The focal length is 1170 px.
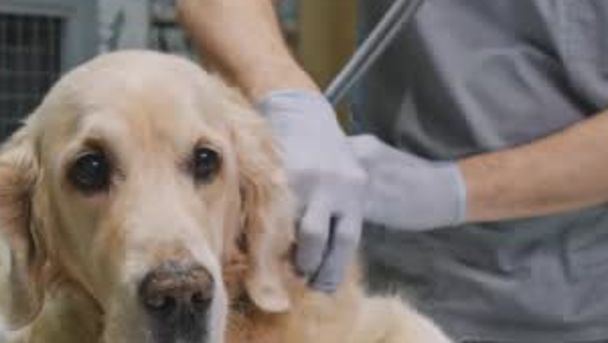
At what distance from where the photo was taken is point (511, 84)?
1.45 metres

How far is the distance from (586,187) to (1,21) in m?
1.69

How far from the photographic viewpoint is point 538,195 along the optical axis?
1336 millimetres

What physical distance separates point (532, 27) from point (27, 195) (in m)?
0.69

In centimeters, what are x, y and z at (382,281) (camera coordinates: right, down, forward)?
(10, 14, 146)

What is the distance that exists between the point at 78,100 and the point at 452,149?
610mm

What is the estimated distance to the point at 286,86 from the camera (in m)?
1.28

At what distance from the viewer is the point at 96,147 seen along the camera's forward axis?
0.97 m

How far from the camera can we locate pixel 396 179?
1.28 metres

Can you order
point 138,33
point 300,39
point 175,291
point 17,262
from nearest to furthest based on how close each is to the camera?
point 175,291, point 17,262, point 138,33, point 300,39

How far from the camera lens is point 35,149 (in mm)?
1041

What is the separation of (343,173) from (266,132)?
11 cm

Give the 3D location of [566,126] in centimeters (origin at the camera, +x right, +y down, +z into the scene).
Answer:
(33, -6, 147)

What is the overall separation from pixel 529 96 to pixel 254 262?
56 centimetres

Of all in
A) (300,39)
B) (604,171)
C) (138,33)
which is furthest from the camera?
(300,39)

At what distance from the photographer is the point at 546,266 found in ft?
4.73

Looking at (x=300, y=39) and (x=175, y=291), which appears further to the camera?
(x=300, y=39)

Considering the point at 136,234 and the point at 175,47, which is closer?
the point at 136,234

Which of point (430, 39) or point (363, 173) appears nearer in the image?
point (363, 173)

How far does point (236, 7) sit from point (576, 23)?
16.4 inches

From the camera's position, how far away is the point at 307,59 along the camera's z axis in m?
4.27

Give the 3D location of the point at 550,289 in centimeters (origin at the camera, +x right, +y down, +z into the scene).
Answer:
(30, 14, 143)

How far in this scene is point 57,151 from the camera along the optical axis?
3.27 ft
